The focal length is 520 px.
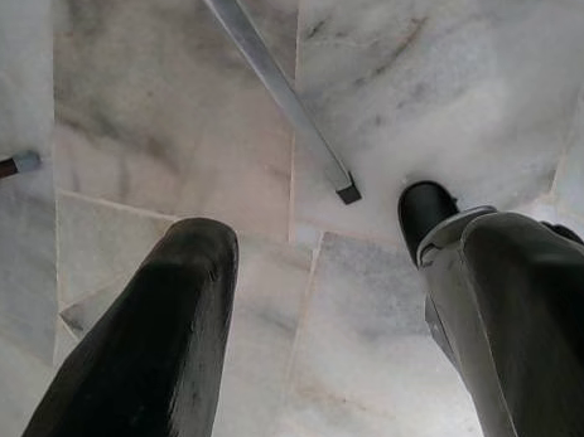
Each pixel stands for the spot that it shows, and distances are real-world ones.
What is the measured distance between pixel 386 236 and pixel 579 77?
28.9 centimetres

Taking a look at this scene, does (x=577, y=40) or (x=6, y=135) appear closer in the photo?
(x=577, y=40)

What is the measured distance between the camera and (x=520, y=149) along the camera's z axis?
59.3 centimetres

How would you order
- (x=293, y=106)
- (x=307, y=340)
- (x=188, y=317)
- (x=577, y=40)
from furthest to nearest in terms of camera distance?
(x=307, y=340)
(x=577, y=40)
(x=293, y=106)
(x=188, y=317)

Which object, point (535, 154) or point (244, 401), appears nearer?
point (535, 154)

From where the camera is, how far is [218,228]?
98 mm

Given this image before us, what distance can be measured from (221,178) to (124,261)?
0.582 ft

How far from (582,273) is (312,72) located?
22.79 inches

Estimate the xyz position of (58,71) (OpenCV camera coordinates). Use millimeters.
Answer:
(-299, -190, 675)

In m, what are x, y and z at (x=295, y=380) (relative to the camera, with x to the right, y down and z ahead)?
(0.006, 0.216, 0.684)

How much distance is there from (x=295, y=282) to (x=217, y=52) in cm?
30.3

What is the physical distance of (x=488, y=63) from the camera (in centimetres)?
58.5

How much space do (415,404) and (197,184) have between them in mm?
400

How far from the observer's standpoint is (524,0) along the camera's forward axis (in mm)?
569

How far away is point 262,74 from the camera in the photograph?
1.420 feet

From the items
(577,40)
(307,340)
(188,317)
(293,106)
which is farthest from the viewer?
(307,340)

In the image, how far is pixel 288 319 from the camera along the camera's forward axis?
67.2 cm

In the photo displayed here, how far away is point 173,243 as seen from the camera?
0.283 ft

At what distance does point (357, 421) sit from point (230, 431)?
0.577 feet

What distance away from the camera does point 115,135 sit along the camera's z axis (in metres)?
0.68

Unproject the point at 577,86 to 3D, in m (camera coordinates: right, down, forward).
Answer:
(0.329, -0.153, 0.572)

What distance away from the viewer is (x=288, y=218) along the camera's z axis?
2.134 ft

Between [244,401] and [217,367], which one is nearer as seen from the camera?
[217,367]
